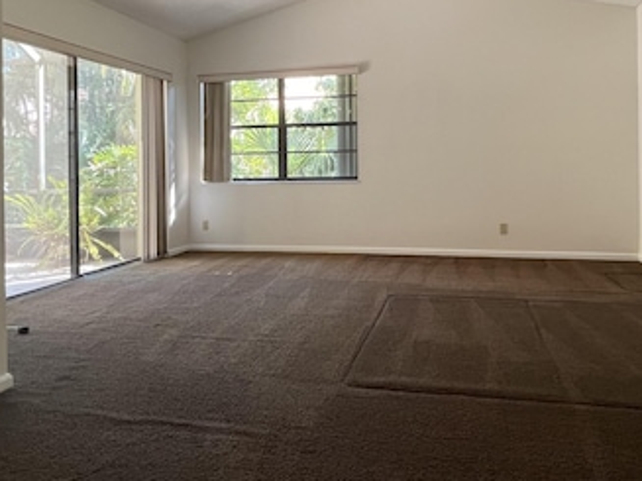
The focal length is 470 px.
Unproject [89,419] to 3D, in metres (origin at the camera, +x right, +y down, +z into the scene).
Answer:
(-0.84, 0.63, 1.94)

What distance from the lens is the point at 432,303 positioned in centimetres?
327

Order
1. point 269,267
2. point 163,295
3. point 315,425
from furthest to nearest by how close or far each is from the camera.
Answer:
point 269,267 > point 163,295 > point 315,425

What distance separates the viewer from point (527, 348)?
2.44m

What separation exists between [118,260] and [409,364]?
356cm

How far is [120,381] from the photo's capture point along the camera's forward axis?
2250 mm

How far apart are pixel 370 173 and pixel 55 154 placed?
2.88 metres

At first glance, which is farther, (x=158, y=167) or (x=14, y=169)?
(x=158, y=167)

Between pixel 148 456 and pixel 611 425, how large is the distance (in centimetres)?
159

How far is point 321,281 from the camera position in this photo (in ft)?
13.0

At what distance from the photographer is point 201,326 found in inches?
116

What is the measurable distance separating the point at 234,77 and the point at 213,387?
3897 millimetres

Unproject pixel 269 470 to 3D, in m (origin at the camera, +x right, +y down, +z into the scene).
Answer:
(-0.14, 0.68, 1.58)

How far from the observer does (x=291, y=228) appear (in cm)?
529

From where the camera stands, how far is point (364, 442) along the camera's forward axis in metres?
1.70

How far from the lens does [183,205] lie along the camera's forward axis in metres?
5.53

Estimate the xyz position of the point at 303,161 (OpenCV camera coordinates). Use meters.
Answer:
(-0.17, -0.92, 5.23)

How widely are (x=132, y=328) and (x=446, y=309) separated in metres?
1.92

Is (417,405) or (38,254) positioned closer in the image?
(417,405)

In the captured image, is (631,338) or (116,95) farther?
(116,95)

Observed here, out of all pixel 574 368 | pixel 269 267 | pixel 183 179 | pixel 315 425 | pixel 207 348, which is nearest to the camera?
pixel 315 425

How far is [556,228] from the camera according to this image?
14.9ft

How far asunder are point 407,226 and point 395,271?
85 cm
